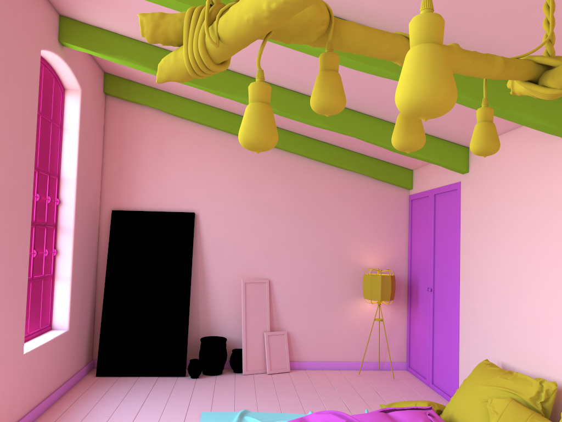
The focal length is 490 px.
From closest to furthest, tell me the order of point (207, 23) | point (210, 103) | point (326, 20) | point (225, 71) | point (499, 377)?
1. point (207, 23)
2. point (326, 20)
3. point (499, 377)
4. point (225, 71)
5. point (210, 103)

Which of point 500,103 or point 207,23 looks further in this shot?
point 500,103

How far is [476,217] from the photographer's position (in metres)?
5.22

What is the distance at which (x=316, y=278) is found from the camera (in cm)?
710

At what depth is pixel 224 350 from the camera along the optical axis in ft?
21.7

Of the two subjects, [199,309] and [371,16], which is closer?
[371,16]

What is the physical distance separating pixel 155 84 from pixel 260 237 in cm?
258

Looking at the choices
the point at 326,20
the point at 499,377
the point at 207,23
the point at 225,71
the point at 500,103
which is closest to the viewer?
the point at 207,23

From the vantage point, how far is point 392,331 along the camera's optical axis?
7.16m

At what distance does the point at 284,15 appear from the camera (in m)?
1.11

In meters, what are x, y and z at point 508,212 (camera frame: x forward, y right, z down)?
(4.61, 2.16, -0.04)

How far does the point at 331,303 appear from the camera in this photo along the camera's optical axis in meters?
7.10

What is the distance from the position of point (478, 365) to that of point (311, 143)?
3.78m

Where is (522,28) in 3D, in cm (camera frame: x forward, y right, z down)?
(299, 148, -115)

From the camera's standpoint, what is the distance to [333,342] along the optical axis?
278 inches

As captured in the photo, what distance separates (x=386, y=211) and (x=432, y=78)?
21.6ft

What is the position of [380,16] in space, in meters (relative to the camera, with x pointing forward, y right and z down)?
(3.32, 0.68, -1.36)

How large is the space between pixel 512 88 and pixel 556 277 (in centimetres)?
244

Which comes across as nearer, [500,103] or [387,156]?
[500,103]

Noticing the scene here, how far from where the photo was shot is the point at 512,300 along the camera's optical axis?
4.50m

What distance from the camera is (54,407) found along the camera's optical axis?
5128 mm

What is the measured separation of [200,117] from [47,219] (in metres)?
2.52

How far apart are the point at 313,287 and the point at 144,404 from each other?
2.83m
